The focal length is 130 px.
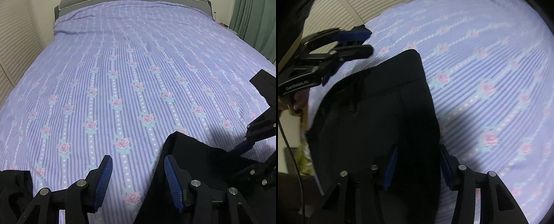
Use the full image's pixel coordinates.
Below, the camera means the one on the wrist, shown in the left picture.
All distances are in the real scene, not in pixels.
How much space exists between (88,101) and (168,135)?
0.577 ft

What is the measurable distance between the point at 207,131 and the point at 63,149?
256 mm

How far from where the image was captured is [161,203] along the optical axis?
138 millimetres

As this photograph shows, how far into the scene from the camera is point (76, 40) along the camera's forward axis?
21.46 inches

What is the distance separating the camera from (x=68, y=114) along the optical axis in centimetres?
24.6

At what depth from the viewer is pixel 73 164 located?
7.18 inches

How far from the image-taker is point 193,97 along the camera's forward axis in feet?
0.86

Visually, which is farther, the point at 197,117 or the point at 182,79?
the point at 182,79

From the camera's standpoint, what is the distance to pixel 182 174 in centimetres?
8.2

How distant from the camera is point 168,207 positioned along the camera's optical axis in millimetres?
133

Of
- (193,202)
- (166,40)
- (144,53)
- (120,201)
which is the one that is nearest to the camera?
(193,202)

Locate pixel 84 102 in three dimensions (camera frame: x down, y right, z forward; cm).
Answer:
(-2.1, -11.2, 26.3)

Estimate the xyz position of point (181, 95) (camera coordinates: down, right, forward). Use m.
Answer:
(-0.036, 0.092, 0.268)

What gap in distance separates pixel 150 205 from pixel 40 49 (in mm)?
2073

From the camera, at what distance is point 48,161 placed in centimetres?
18.3

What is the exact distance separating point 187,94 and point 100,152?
0.21 metres

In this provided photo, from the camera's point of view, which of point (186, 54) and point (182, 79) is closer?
point (182, 79)
